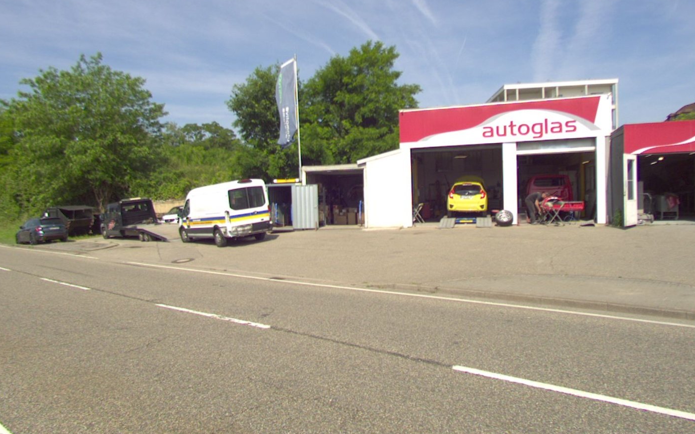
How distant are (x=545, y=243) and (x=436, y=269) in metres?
4.62

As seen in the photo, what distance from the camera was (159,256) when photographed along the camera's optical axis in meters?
19.2

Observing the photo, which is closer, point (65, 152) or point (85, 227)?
point (85, 227)

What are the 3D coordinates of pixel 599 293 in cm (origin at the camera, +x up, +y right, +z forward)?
(-127, 429, 859)

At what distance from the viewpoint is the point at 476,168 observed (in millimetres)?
28545

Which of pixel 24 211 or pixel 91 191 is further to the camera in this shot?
pixel 24 211

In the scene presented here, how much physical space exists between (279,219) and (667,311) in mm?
17777

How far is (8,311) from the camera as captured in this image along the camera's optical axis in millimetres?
8237

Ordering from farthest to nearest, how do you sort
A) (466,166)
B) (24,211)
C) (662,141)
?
(24,211) > (466,166) > (662,141)

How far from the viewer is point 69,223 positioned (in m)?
30.6

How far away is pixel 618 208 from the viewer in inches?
724

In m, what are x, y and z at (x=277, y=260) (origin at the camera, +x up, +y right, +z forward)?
(-1.34, -2.22, 15.53)

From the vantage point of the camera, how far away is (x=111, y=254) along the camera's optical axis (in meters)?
21.0

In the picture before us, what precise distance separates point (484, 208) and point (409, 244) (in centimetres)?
575

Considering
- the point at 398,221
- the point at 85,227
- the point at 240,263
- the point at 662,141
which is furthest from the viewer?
the point at 85,227

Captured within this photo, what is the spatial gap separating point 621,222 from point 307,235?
1194cm

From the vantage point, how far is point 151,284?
38.6 feet

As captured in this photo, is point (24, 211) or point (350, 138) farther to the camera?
point (24, 211)

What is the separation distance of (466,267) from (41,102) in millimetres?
31729

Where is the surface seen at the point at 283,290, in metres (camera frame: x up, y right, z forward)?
(-1.54, -1.37, 10.57)

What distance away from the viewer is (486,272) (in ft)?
38.6

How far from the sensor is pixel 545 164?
2829cm

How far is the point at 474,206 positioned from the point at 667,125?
23.7ft
